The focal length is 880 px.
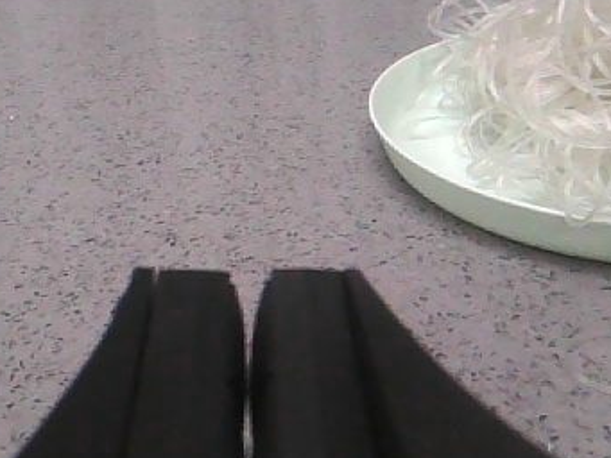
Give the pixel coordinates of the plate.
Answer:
(466, 185)

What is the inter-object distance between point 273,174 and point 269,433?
255mm

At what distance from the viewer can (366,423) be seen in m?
0.090

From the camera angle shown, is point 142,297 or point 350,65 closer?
point 142,297

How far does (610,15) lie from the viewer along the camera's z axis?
27.5 centimetres

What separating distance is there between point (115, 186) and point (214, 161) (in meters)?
0.041

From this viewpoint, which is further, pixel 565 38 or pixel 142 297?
pixel 565 38

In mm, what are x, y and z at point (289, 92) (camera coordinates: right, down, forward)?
(-7, -65, 413)

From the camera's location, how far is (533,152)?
0.875ft

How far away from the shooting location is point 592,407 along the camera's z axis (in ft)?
0.755

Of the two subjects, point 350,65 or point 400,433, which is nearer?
point 400,433

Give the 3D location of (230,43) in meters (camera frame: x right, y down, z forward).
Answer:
(-0.041, -0.102, 0.476)

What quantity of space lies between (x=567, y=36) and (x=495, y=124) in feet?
0.116

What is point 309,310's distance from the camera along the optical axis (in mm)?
108

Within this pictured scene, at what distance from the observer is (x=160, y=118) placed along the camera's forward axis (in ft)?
1.281

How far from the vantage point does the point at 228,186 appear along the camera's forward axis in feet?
1.092

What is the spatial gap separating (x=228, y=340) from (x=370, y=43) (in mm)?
384

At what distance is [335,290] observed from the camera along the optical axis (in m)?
0.113
